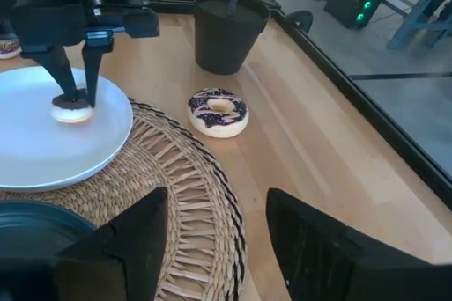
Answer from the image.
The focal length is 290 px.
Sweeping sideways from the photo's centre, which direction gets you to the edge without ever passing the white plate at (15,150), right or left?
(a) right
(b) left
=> a
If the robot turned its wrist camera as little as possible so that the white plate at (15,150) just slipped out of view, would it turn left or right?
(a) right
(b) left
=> a
